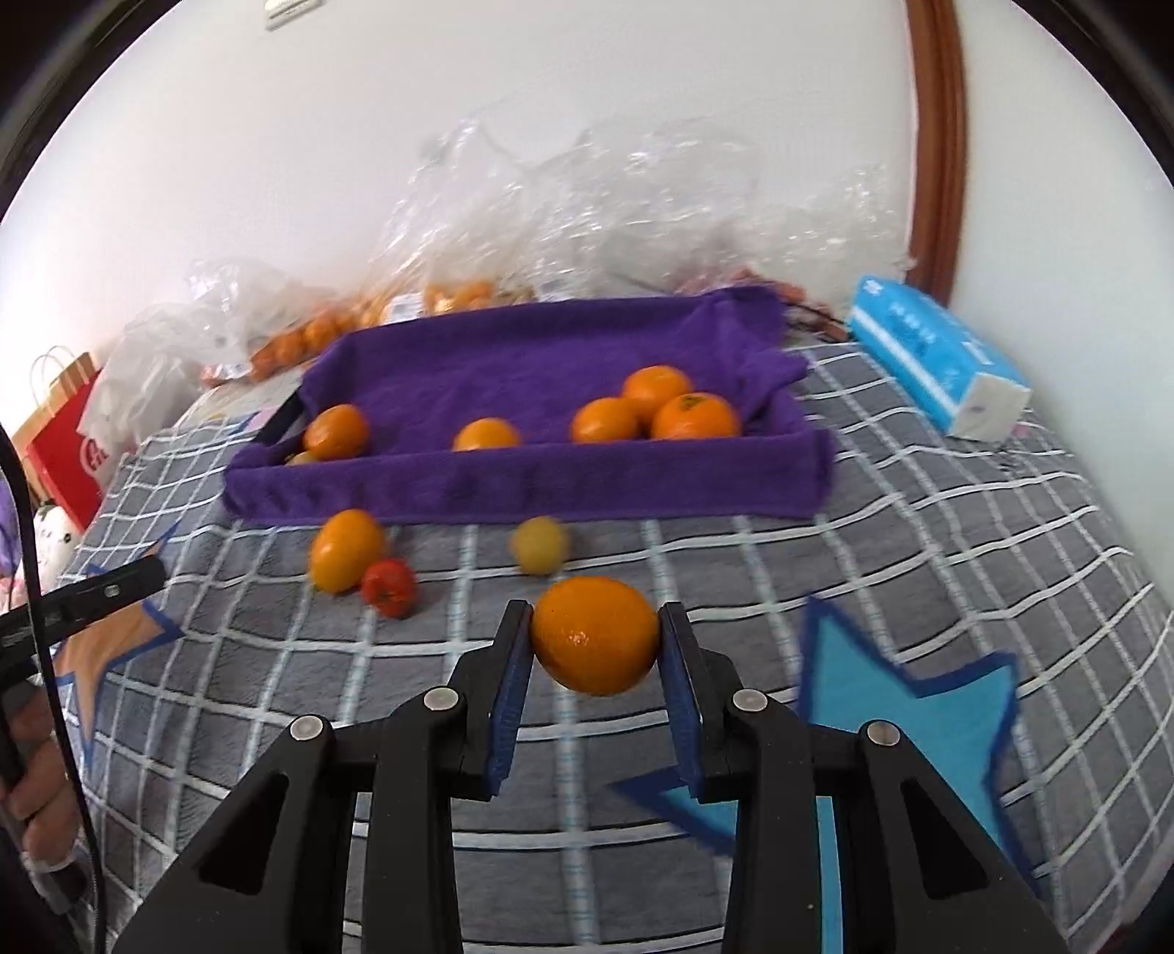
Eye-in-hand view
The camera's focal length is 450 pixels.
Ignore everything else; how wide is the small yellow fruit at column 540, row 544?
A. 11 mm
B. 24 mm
B
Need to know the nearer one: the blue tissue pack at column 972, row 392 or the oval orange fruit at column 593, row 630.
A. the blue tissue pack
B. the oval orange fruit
B
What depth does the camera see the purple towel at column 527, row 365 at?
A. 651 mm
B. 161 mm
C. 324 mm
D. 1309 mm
C
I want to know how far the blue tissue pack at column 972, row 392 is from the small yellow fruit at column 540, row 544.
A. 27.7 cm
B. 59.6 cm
A
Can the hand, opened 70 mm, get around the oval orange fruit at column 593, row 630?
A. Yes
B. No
A
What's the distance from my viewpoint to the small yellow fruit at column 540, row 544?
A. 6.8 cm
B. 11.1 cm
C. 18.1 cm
C
